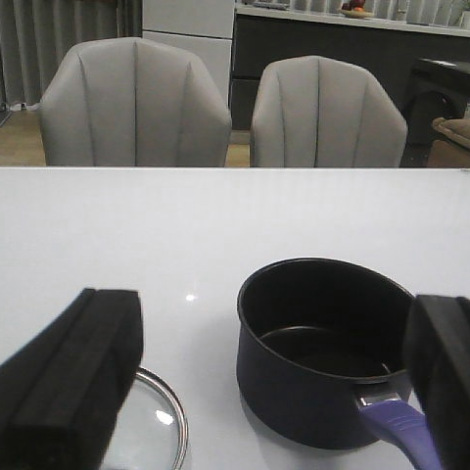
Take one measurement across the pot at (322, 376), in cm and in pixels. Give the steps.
Actual size ≈ 17.2 cm
Edges: (338, 260), (338, 448)
Size in the image = 448 − 260 = 188 px
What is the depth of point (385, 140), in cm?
142.0
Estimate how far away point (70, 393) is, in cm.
7.2
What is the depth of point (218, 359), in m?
0.471
